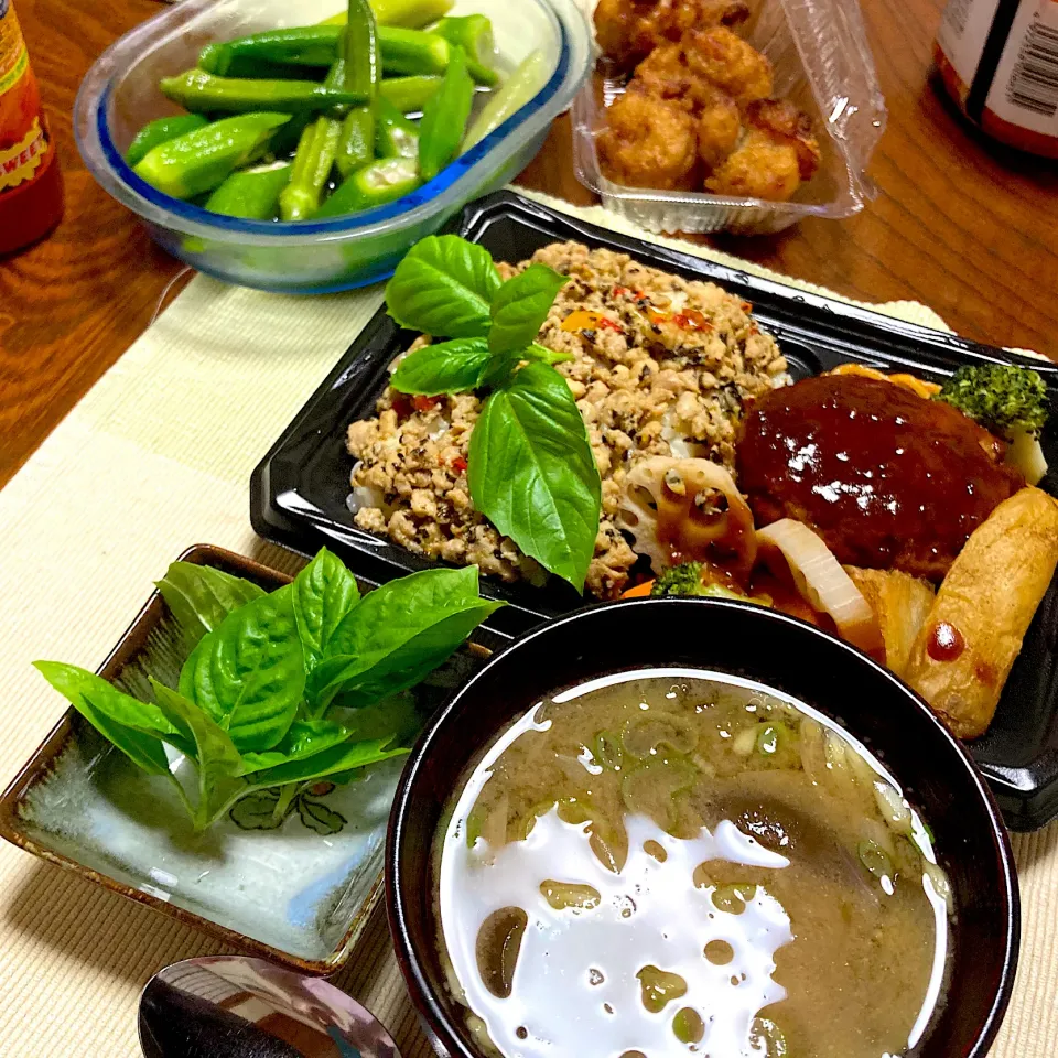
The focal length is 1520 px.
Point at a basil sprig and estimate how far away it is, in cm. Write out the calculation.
Location: (281, 681)
Opposite edges: (109, 741), (499, 605)
Size in the image = √((499 − 109)² + (741 − 605)²) = 413 px
Real size ≈ 9.2 cm
Depth = focal length × real size / size in the image = 1520 × 9.2 / 413 = 33.9 cm
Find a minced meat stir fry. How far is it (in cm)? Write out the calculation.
Location: (616, 388)
Opposite edges: (362, 527), (748, 315)
Size in the image = √((748 − 362)² + (527 − 315)²) = 440 px
Real size ≈ 12.4 cm
Depth = focal length × real size / size in the image = 1520 × 12.4 / 440 = 42.8 cm
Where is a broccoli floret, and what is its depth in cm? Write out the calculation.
Location: (1000, 398)
Opposite edges: (945, 384), (1049, 411)
Size in the image = √((1049 − 945)² + (411 − 384)²) = 107 px
Real size ≈ 3.0 cm
Depth = focal length × real size / size in the image = 1520 × 3.0 / 107 = 42.6 cm
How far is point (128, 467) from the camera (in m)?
0.439
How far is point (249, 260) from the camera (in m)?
0.472
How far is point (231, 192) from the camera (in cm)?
49.9
